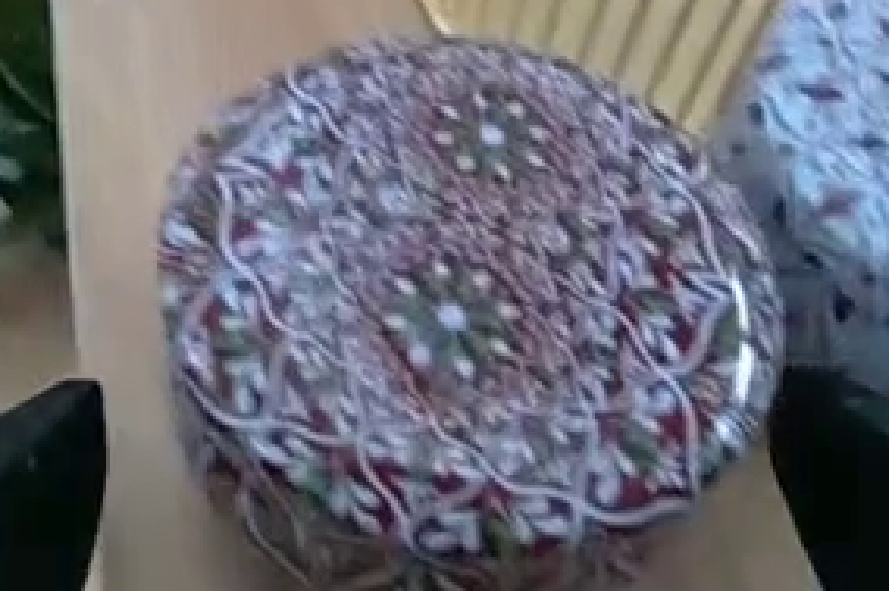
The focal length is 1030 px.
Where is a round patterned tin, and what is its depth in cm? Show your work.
Location: (471, 308)
Edges: (226, 110), (662, 523)
Apparent size = √((662 − 226)² + (523 − 110)²) = 601 px
True size ≈ 5.7 cm
Depth = focal length × true size / apparent size = 1030 × 5.7 / 601 = 9.8 cm
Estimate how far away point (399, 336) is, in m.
0.092
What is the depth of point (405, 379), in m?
0.089
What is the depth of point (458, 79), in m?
0.109
